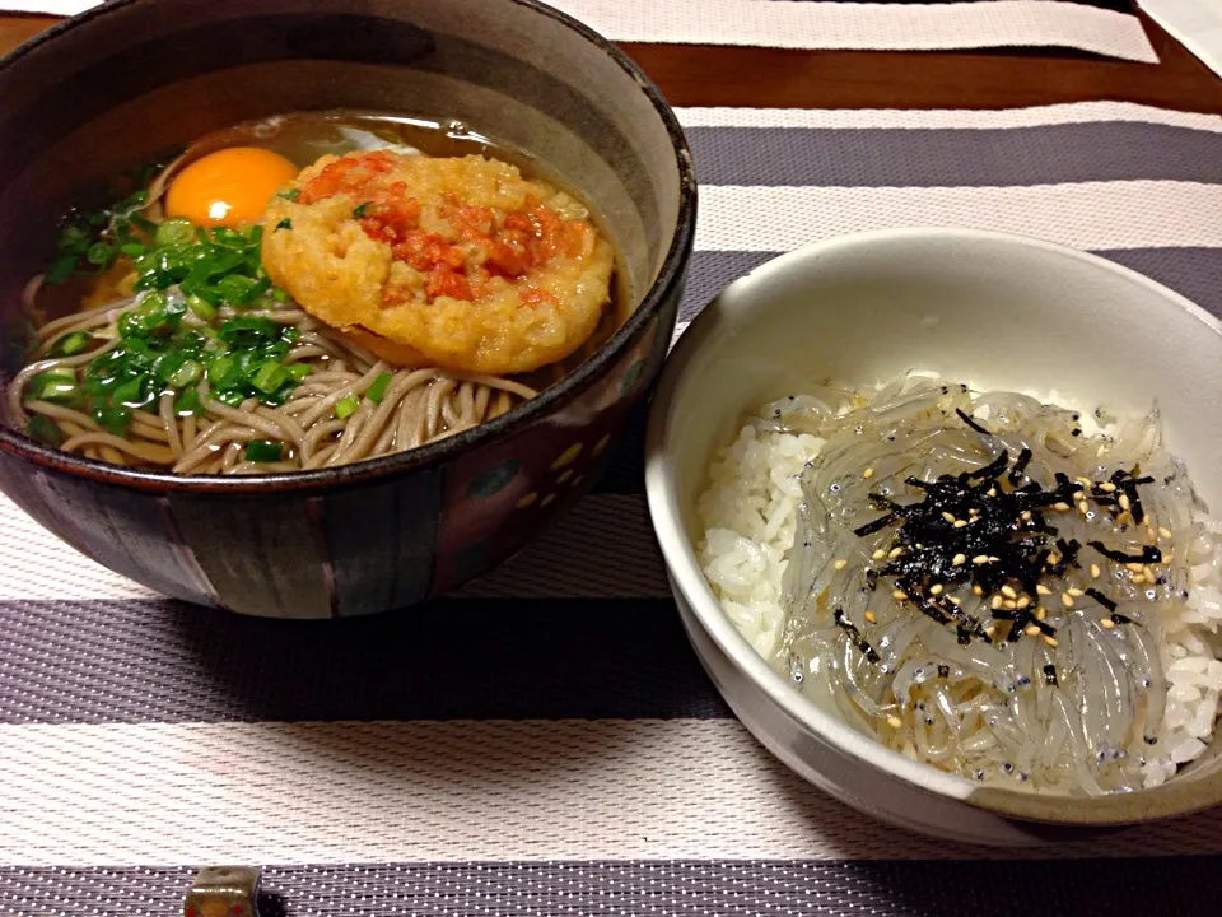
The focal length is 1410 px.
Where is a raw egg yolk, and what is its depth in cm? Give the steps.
Pixel: (228, 186)
Edge pixels: (166, 206), (295, 166)
Apparent span = sqrt((295 - 166)^2 + (206 - 166)^2) = 135 px
Real span ≈ 3.7 cm
Depth = focal length * real span / apparent span = 1410 * 3.7 / 135 = 38.6 cm
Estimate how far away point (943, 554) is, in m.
0.331
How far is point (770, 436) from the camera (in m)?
0.369
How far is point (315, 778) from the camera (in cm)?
31.8
